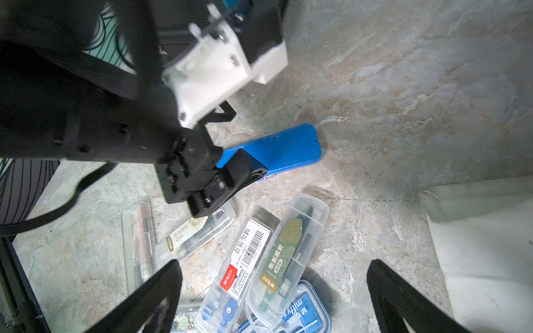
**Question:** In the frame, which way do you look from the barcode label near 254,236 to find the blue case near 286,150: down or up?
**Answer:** up

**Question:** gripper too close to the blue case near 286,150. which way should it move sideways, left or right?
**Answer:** left

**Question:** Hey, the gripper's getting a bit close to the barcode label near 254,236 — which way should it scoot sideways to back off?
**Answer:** right

